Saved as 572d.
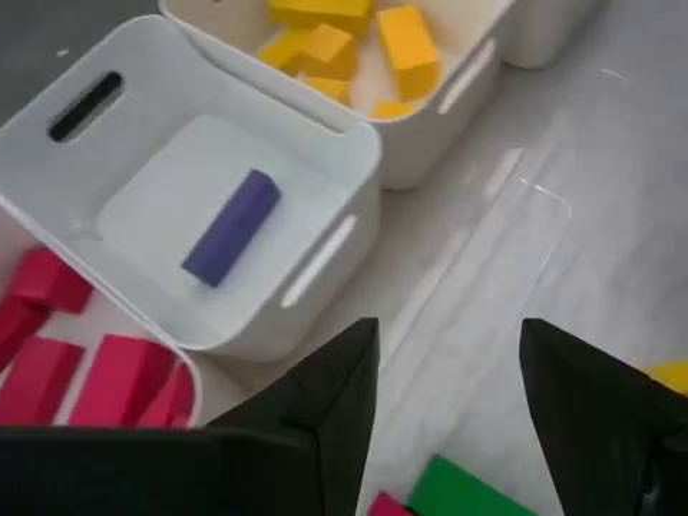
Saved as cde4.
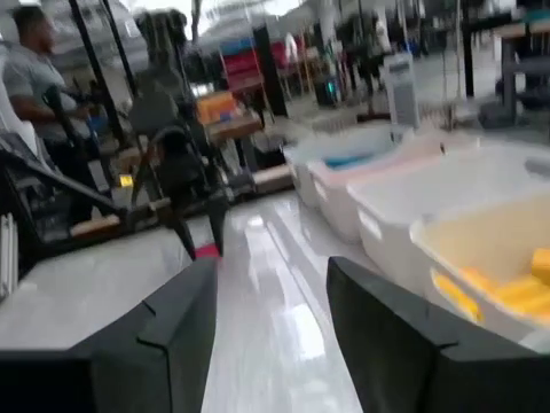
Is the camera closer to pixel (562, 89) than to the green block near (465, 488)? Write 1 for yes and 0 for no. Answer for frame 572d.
0

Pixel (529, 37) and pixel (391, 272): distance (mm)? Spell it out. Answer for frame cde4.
three thousand six hundred eighty-nine millimetres

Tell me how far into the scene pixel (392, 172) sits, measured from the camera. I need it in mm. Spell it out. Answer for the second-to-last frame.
two hundred eighty-one millimetres

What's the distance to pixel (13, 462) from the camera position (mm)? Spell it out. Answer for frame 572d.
thirty-nine millimetres

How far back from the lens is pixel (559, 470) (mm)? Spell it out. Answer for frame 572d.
eighty millimetres

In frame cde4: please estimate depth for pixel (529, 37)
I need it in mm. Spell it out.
three thousand one hundred ninety-six millimetres

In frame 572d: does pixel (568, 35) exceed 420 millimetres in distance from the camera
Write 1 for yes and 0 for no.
0

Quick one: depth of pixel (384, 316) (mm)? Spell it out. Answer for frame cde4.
seventy-nine millimetres

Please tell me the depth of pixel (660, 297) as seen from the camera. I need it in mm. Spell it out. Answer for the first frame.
two hundred forty-five millimetres

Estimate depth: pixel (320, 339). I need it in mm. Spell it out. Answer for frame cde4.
three hundred thirty-one millimetres

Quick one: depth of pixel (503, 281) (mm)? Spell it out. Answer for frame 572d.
two hundred sixty-eight millimetres

